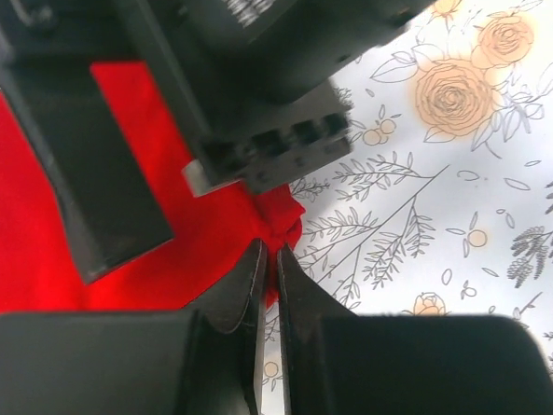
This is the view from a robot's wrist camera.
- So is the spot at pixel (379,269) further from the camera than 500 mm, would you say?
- No
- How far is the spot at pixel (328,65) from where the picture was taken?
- About 96 mm from the camera.
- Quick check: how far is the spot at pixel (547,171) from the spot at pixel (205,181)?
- roughly 186 mm
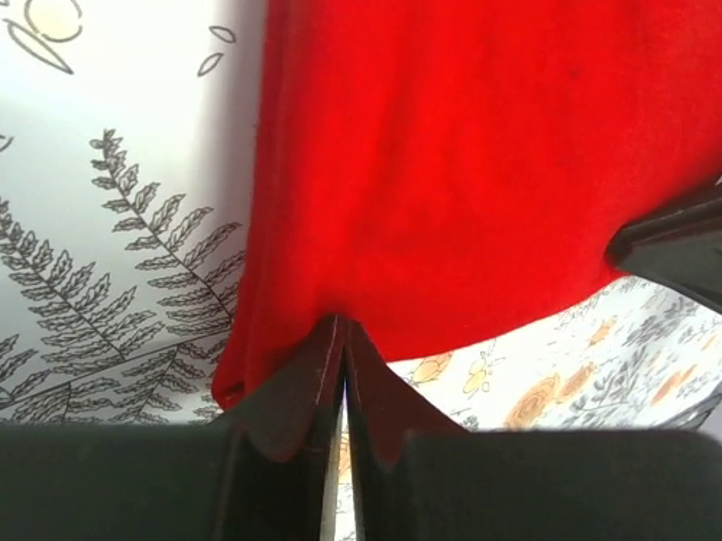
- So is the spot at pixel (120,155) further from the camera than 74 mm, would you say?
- Yes
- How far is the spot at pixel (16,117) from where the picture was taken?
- About 81 mm from the camera.
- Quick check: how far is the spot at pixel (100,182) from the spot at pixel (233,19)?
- roughly 35 mm
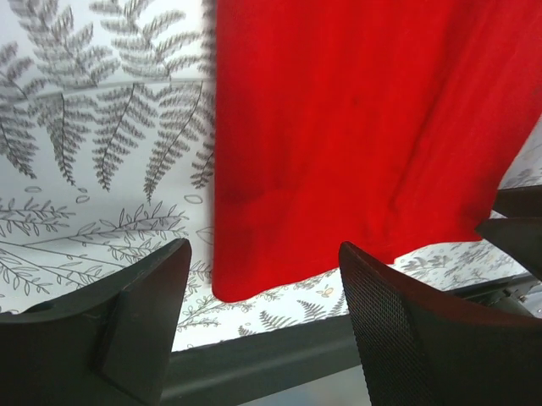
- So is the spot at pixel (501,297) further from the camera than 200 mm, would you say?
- Yes
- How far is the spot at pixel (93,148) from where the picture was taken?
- About 123 mm from the camera.
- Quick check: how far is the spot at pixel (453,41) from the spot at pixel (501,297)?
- roughly 395 mm
